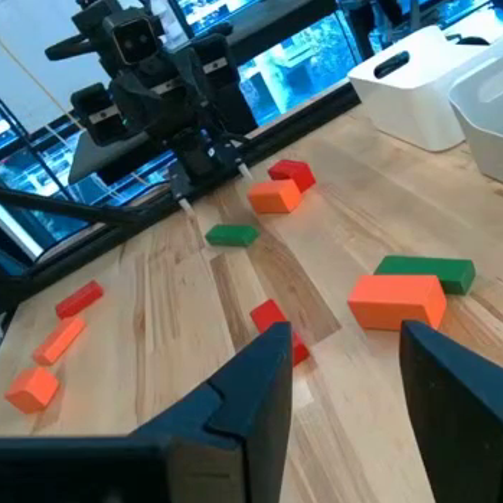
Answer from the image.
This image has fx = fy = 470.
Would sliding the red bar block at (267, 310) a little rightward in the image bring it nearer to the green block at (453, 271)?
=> yes
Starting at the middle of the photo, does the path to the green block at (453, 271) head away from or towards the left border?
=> away from
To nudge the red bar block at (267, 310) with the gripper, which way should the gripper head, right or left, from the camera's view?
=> left
